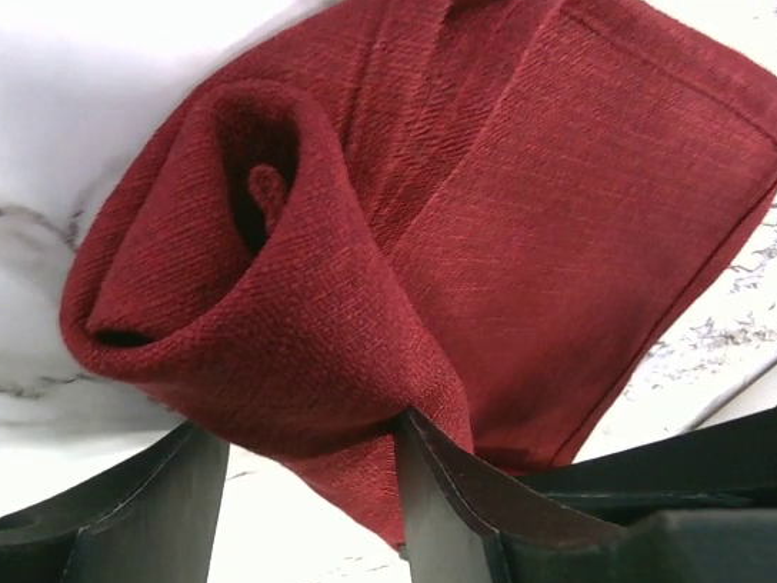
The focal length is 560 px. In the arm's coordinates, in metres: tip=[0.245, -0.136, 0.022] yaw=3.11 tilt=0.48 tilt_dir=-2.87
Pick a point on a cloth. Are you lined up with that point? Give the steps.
Cloth: at (449, 206)
Spot straight below the gripper: (309, 416)
Offset right in the image ≈ 0.040 m
Offset up in the image ≈ 0.049 m
Image right, in the arm's axes = (cos(yaw), sin(yaw)) = (cos(3.11), sin(3.11)) = (-1.000, 0.032)
Image up, in the arm's axes = (-sin(yaw), cos(yaw)) = (-0.032, -1.000)
Move = offset right · image right + offset up · image up = 0.040 · (-1.000, 0.032) + 0.049 · (-0.032, -1.000) = (-0.042, -0.048) m
Target = tip + move = (0.245, -0.136) + (-0.042, -0.048) = (0.203, -0.184) m
Distance to move = √((-0.042)² + (-0.048)²) = 0.064 m
Lined up (within 0.02 m)? 0.064 ≥ 0.02, so no
